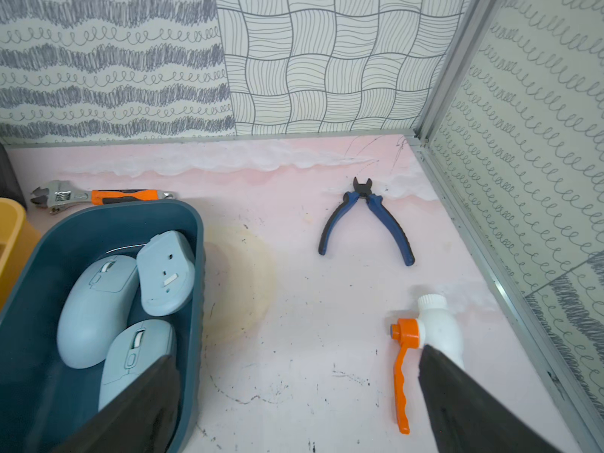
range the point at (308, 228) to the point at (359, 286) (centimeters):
10.3
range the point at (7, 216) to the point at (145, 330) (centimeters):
22.0
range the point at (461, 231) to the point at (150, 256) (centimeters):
43.7
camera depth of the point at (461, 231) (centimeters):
39.7
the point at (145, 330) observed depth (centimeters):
25.4
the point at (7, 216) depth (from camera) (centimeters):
29.0
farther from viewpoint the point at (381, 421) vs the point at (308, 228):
point at (308, 228)
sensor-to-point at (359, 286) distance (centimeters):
32.5
